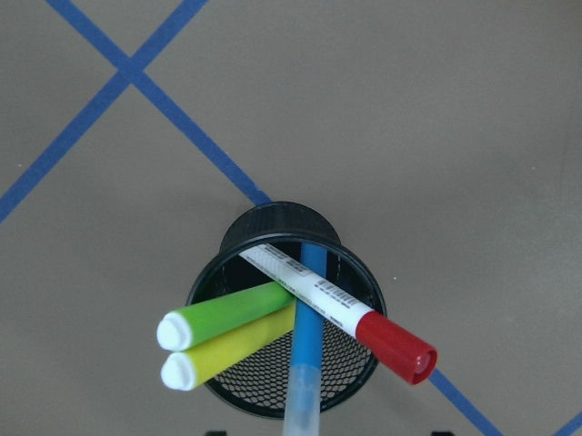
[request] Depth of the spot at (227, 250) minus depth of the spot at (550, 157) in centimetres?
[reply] My estimate is -9.2 cm.
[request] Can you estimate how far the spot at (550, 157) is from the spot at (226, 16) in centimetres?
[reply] 22.1 cm or so.
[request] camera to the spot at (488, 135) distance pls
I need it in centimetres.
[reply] It's roughly 26.5 cm from the lens.
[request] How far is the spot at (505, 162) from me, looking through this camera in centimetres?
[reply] Its depth is about 26.9 cm.
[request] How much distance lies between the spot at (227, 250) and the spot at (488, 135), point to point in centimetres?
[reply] Roughly 18.7 cm in a straight line.
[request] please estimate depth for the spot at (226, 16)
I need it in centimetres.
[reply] Roughly 24.4 cm.
